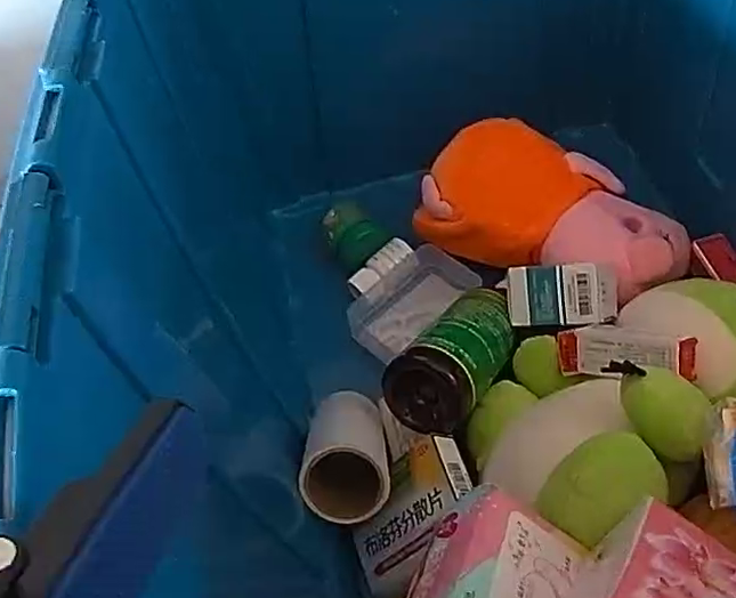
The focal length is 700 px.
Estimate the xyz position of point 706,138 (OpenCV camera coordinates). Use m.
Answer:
(0.240, -0.111, 0.448)

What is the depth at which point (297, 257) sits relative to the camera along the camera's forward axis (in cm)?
56.4

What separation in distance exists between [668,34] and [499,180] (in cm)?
17.0

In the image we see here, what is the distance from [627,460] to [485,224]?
0.223m

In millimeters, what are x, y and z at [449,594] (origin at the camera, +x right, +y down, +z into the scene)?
(28, 112, 249)

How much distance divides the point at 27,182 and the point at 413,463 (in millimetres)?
264

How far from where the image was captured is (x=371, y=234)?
0.539m

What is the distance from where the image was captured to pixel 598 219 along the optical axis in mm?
446

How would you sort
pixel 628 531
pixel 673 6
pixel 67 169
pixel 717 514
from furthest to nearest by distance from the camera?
pixel 673 6 > pixel 717 514 > pixel 628 531 > pixel 67 169

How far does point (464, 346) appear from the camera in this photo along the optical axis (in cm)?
39.5

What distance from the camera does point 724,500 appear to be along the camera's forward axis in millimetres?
280

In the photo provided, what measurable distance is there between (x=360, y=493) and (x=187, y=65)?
0.889ft

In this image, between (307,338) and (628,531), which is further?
(307,338)

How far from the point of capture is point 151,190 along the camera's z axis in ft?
0.939

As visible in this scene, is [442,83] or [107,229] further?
[442,83]

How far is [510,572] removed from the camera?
10.12 inches

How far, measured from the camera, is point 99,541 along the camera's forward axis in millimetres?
87
